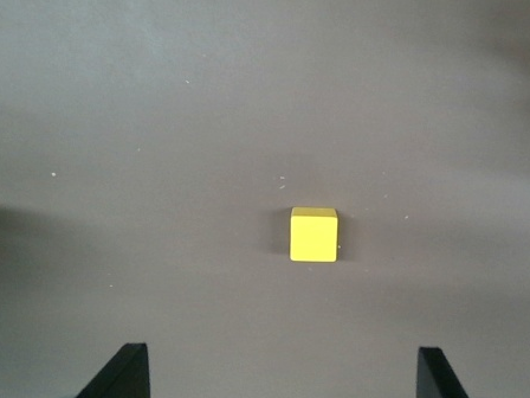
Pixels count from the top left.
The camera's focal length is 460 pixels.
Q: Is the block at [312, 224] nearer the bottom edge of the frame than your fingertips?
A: no
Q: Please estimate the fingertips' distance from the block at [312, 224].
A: around 32.4 cm
